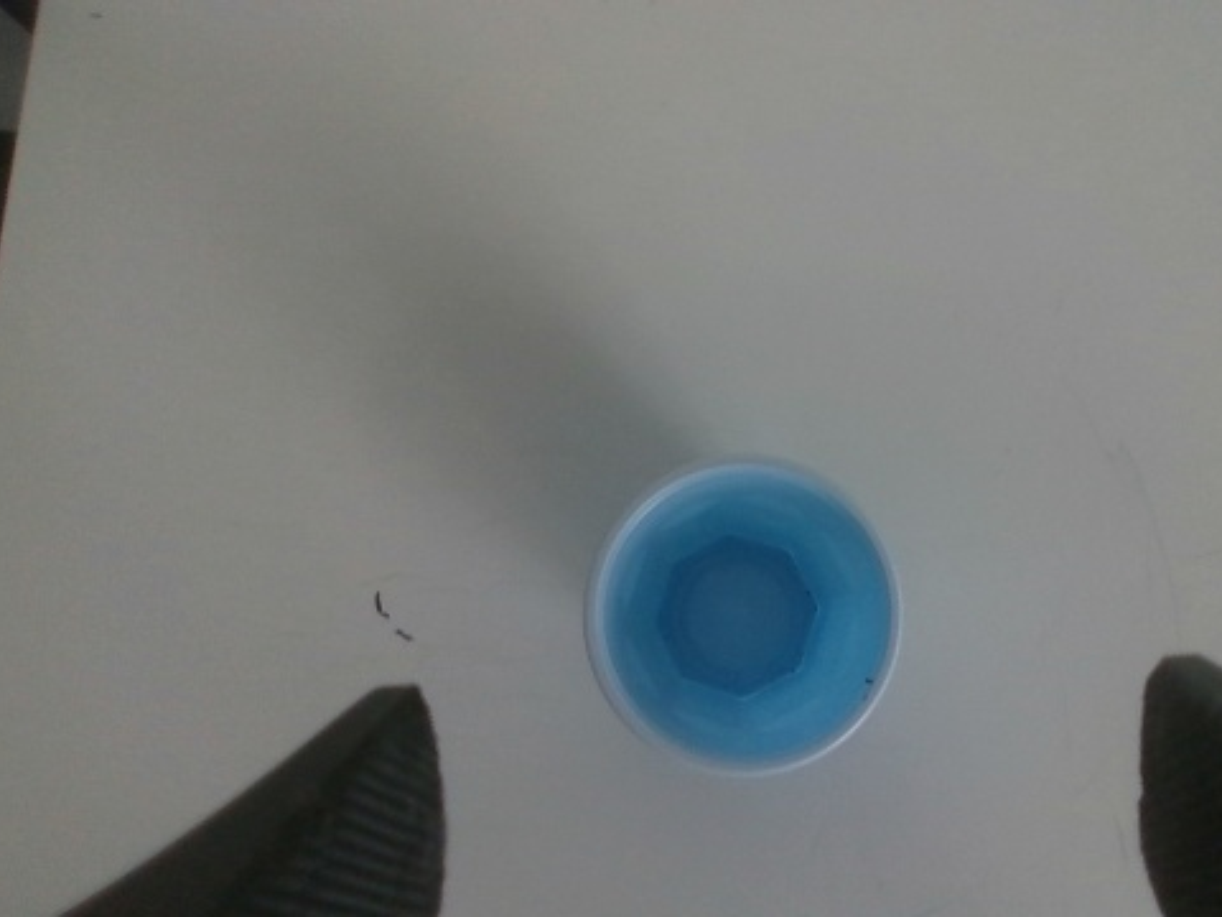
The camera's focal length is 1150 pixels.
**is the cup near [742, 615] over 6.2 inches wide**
no

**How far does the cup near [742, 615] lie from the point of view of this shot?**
0.340 metres

